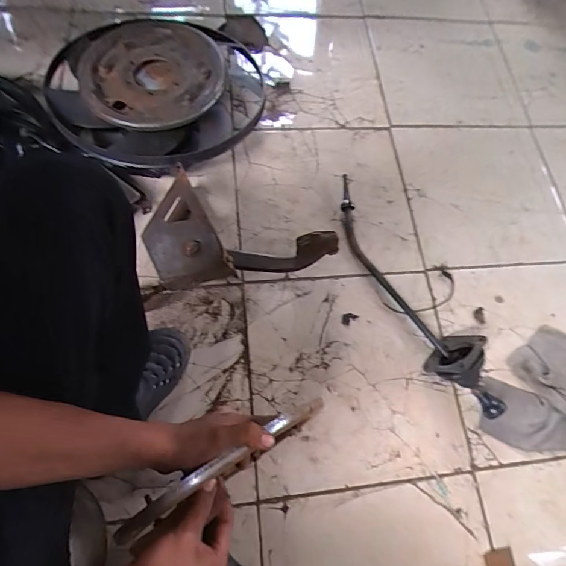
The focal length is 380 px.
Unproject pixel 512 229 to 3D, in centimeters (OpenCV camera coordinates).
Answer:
(52.6, -12.3, 86.3)

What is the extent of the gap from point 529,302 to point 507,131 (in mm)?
441

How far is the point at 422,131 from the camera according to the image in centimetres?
92.8

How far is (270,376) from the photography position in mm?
722

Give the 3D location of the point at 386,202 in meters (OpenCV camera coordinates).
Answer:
(0.238, -0.184, 0.874)

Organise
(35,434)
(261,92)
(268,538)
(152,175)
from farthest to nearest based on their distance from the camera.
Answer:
(261,92) → (152,175) → (268,538) → (35,434)

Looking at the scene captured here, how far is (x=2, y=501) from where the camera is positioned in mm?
357

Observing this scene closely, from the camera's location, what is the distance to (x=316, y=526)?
0.649 meters

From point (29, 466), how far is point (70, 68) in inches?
31.73

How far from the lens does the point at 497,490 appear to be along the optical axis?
0.677m

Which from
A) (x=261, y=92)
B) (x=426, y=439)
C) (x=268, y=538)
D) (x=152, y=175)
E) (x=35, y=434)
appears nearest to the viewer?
(x=35, y=434)

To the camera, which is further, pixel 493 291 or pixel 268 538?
pixel 493 291

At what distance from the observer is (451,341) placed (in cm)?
75.3

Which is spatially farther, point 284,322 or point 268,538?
point 284,322

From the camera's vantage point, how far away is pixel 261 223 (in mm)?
826

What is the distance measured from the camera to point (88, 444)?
14.39 inches

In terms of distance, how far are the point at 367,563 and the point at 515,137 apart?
98.5 cm

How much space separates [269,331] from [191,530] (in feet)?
1.344

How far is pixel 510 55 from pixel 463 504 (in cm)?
104.1

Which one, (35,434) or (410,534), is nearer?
(35,434)

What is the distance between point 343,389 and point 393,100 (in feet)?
2.228

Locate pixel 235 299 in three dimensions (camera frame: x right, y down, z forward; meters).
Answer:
(-0.095, 0.033, 0.770)

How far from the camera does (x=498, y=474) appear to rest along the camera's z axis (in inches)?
27.09
